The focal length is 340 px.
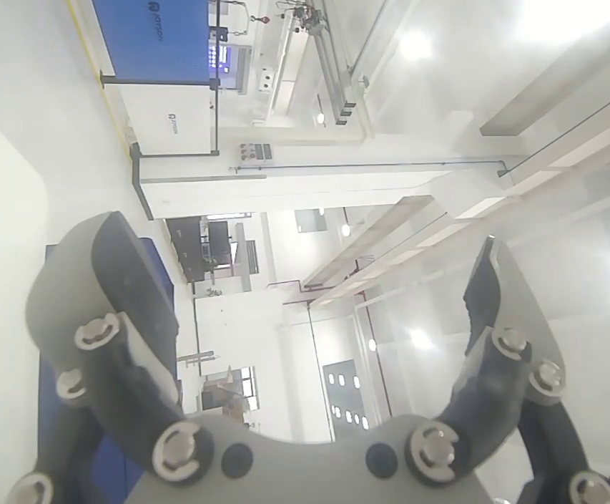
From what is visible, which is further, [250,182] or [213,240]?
[213,240]

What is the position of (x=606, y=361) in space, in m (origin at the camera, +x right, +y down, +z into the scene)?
(5.345, 1.973, 5.780)

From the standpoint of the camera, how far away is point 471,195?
6.109 m

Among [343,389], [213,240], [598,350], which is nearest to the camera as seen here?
[598,350]

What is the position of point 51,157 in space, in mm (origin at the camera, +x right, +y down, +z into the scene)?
(-1624, -600, 2129)

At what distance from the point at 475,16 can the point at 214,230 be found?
247.61 inches

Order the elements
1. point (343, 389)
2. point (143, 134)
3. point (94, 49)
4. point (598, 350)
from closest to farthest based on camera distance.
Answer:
point (94, 49) → point (143, 134) → point (598, 350) → point (343, 389)

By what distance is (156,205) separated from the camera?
5113 mm

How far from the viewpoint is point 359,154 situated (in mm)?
5431

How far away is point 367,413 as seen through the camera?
9609mm

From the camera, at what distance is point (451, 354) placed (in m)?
7.644

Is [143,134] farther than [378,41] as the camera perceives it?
No

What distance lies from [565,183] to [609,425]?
4444 mm

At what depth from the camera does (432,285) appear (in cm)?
821.7

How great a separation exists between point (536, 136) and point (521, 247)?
7.484 ft

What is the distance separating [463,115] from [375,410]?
25.438 feet

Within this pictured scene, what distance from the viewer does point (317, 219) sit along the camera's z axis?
10.048 m

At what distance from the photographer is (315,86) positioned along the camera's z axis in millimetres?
6392

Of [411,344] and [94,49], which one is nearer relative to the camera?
[94,49]

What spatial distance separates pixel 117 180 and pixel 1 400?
12.286ft

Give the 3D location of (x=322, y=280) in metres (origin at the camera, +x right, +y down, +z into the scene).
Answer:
(0.538, 0.858, 10.695)

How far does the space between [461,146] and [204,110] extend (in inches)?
183.46

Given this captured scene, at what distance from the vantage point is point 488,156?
6186mm
